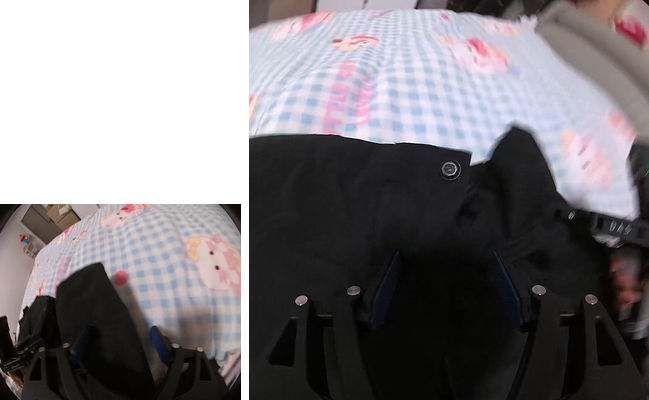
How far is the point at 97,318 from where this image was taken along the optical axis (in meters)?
0.118

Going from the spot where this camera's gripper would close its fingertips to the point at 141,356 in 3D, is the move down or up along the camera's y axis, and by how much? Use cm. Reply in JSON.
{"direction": "down", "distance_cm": 2.7}

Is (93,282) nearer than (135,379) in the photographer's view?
No

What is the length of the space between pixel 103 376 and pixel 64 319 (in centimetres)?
9.9

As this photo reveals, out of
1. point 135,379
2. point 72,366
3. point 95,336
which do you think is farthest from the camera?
point 95,336

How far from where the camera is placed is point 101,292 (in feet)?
0.416

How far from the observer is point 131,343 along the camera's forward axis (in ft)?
0.338

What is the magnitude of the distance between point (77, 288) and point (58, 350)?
0.320 ft

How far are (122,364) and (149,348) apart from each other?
44mm

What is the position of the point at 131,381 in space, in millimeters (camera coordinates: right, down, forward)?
(13, 90, 78)

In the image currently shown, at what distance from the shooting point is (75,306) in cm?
12.5

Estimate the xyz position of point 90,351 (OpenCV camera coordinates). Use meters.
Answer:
(-0.038, 0.062, 0.104)

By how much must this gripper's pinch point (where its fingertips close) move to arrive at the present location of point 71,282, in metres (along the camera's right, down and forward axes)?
(-0.083, -0.072, 0.010)

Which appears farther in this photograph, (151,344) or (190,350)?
(151,344)

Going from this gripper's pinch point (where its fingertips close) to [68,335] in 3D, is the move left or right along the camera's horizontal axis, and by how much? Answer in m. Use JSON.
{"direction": "left", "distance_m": 0.077}

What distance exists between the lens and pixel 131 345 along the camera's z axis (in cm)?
10.2

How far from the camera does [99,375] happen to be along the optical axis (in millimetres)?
86

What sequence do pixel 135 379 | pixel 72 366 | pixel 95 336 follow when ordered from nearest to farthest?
pixel 72 366 → pixel 135 379 → pixel 95 336

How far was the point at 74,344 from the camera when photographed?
0.243ft

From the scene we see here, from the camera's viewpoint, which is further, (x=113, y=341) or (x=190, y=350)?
(x=113, y=341)

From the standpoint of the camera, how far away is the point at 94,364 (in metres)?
0.096

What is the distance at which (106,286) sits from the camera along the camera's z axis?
0.130 metres

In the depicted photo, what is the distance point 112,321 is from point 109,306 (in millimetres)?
21

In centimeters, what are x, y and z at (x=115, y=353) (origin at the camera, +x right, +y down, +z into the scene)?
(-0.5, 6.1, 10.1)

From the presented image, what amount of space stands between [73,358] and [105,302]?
0.080 meters

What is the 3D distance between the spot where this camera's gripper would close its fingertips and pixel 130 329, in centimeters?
2.4

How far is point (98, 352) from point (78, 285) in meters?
0.101
